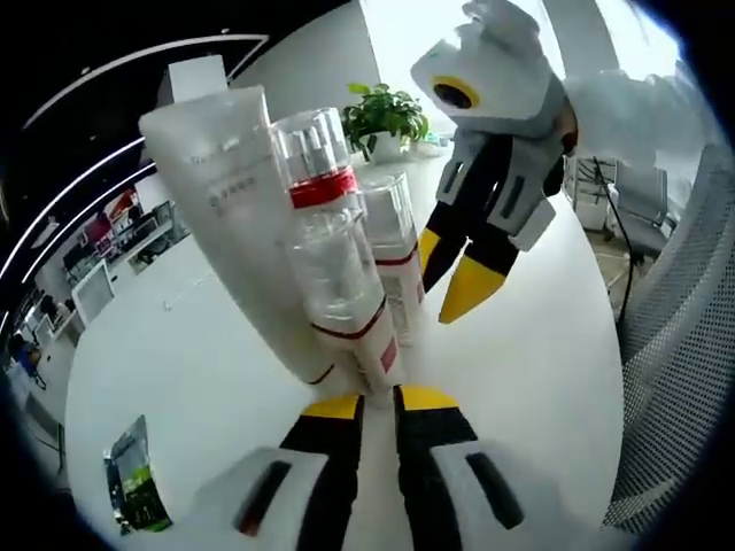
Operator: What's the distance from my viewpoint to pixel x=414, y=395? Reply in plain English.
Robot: Pixel x=414, y=395 is at a depth of 7.9 cm.
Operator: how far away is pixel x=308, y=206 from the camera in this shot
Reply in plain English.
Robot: From where the picture was taken, pixel x=308, y=206 is about 11.5 cm away.
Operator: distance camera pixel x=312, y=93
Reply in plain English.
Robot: The distance between the camera and pixel x=312, y=93 comes out to 221.8 cm.
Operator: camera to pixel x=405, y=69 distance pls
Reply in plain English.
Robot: The z-distance from the camera to pixel x=405, y=69 is 174.5 cm.
